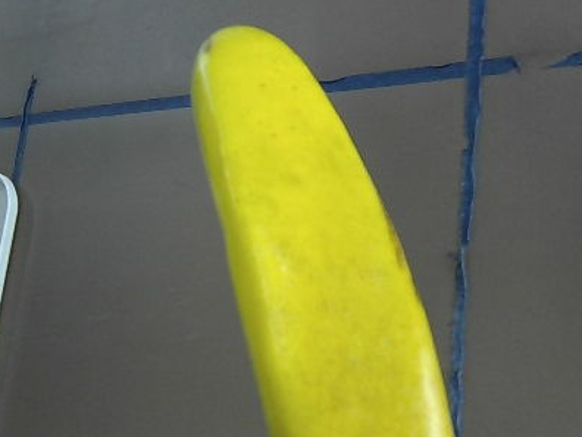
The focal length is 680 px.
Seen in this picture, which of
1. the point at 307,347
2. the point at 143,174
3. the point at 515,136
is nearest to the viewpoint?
the point at 307,347

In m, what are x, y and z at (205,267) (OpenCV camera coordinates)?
(-0.059, 0.033, 0.466)

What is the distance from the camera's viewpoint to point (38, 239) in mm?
562

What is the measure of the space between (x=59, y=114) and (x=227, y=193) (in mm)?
485

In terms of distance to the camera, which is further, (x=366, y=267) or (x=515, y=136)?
(x=515, y=136)

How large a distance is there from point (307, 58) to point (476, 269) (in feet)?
0.604

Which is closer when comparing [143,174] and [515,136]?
[515,136]

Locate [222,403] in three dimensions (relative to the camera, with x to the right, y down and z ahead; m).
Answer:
(-0.044, 0.118, 0.437)

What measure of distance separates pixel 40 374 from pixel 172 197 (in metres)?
0.176

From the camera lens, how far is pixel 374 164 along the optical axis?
41.2 centimetres

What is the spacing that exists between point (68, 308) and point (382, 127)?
0.284 m

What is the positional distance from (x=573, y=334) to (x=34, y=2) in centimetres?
54.1

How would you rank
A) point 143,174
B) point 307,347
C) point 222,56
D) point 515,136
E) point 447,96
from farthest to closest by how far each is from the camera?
1. point 143,174
2. point 447,96
3. point 515,136
4. point 222,56
5. point 307,347

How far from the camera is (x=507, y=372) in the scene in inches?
13.69

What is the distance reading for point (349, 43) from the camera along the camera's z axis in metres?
0.438

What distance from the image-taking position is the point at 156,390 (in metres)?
0.467

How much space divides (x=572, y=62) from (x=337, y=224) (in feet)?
0.924

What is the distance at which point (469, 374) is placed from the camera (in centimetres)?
35.8

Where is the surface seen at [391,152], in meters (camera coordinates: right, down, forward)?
(0.061, -0.040, 0.407)

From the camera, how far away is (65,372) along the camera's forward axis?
20.32 inches

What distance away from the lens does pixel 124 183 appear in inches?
20.54

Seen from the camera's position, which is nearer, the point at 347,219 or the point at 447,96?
the point at 347,219

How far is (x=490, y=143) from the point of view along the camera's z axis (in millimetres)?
375
